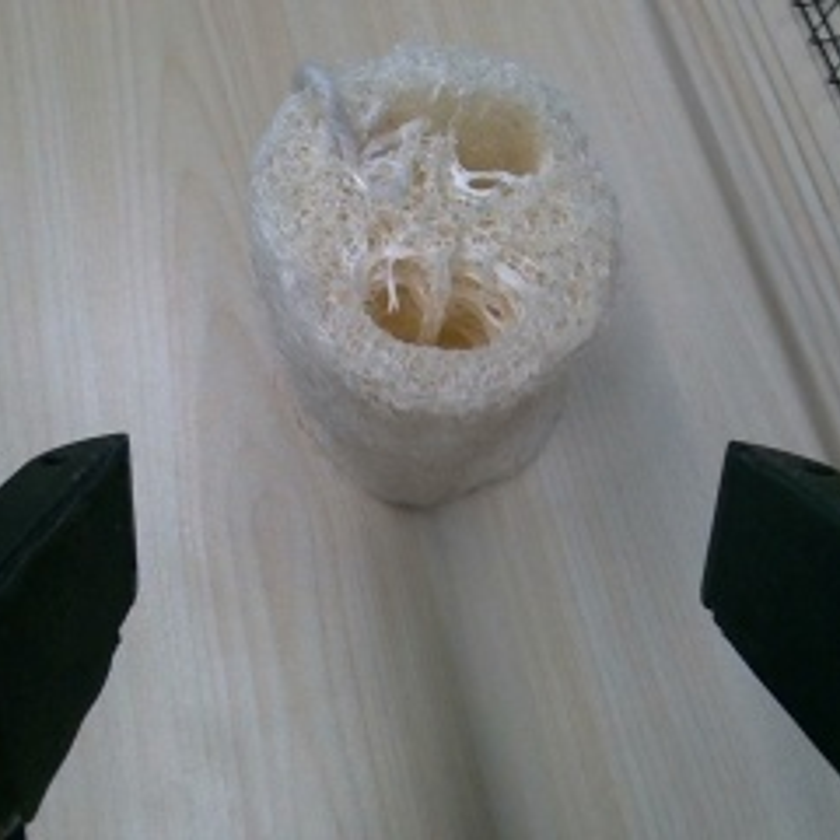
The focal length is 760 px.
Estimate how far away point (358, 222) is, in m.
0.115
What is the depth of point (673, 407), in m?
0.188
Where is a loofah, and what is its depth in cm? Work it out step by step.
Location: (435, 222)
Edges: (257, 274), (610, 274)
Apparent size = 610 - 257 = 353 px
Real size ≈ 5.5 cm
Depth = focal length × real size / apparent size = 760 × 5.5 / 353 = 11.8 cm
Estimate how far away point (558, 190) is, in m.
0.120
